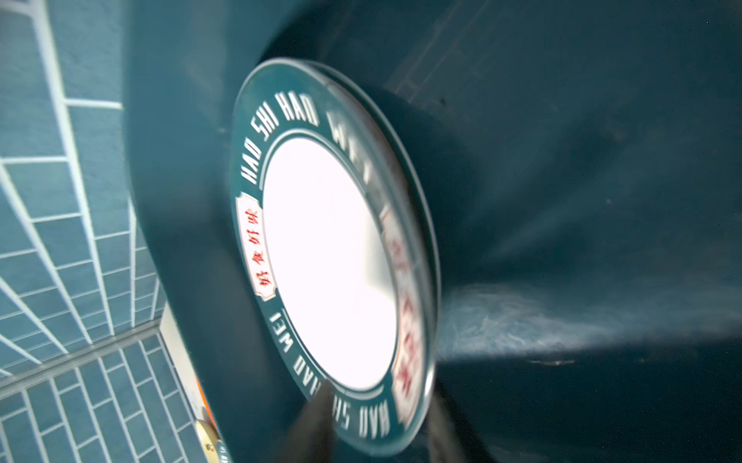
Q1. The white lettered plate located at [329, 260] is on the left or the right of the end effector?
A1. Looks like left.

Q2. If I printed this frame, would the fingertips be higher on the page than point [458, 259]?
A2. No.

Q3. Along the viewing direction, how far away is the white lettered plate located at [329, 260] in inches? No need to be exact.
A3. Its depth is about 6 in.

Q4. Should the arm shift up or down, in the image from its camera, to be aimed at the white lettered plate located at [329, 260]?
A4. That's a move up.

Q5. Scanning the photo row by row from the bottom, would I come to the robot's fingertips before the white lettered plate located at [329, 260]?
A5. Yes.

